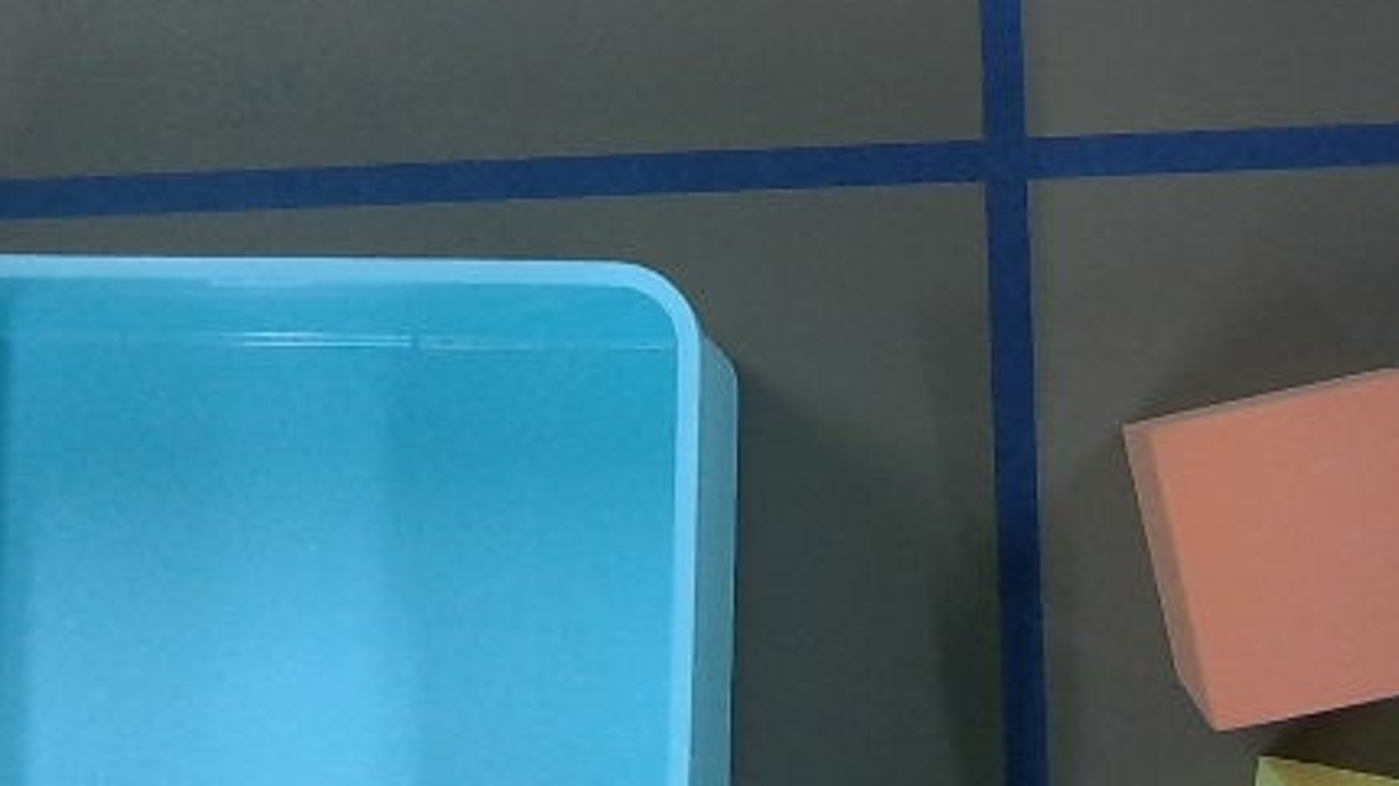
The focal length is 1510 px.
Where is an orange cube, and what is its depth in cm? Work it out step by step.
Position in the image: (1322, 526)
Edge pixels: (1294, 392), (1360, 698)
Span in pixels = √((1360 − 1294)² + (698 − 392)²) = 313 px
True span ≈ 6.0 cm
Depth = focal length × true span / span in pixels = 1510 × 6.0 / 313 = 28.9 cm
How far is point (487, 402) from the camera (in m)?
0.359
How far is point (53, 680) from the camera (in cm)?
36.4
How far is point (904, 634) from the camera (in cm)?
35.5
